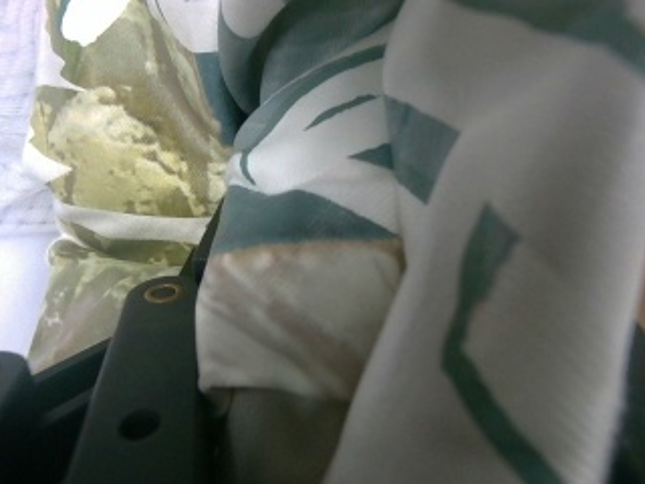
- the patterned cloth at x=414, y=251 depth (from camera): 6.1 cm
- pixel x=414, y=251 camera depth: 6.1 cm
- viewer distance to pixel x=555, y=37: 5.9 cm
